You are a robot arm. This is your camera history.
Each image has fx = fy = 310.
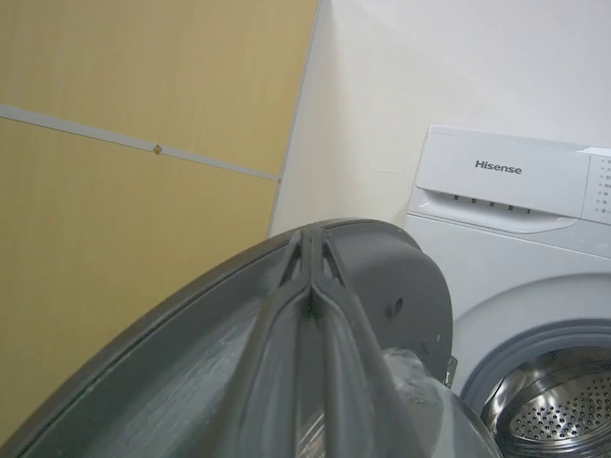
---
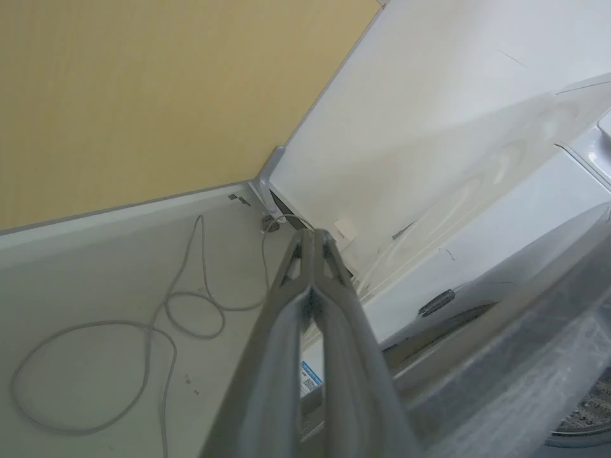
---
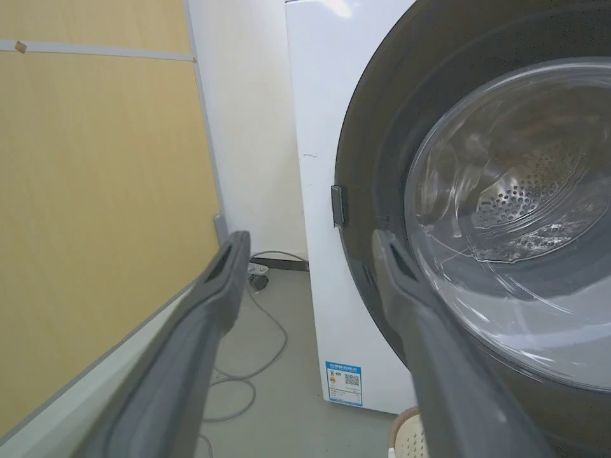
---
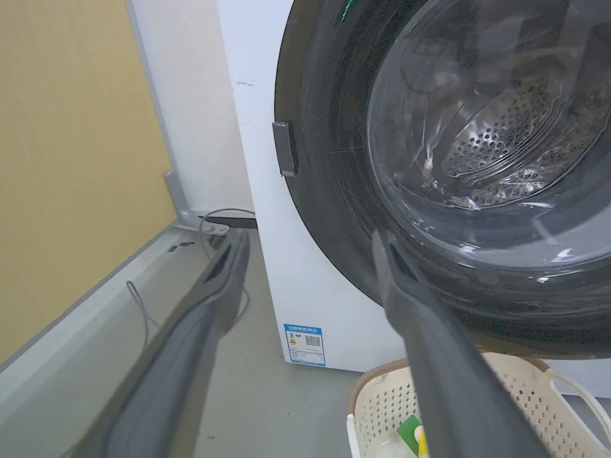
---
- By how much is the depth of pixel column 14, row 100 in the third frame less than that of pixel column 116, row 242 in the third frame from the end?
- 23.0 centimeters
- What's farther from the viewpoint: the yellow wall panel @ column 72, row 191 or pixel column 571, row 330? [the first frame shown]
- The yellow wall panel @ column 72, row 191
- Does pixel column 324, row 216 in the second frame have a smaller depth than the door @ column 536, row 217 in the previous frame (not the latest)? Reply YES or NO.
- NO
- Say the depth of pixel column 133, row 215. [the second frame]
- 84.2 centimeters
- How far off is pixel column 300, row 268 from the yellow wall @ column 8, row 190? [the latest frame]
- 61.2 centimeters
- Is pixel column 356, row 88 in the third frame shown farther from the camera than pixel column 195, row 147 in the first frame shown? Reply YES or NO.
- NO
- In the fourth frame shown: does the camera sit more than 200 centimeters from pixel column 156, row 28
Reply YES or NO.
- NO
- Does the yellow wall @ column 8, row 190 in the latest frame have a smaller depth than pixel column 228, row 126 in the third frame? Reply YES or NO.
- YES
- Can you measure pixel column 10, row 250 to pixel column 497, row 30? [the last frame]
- 89.1 centimeters
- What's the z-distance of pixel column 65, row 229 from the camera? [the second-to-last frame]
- 67.5 centimeters
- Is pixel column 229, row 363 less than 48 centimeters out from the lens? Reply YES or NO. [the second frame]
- NO
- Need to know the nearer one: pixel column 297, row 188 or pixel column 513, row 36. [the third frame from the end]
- Pixel column 513, row 36
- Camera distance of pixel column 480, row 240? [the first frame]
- 38.9 centimeters
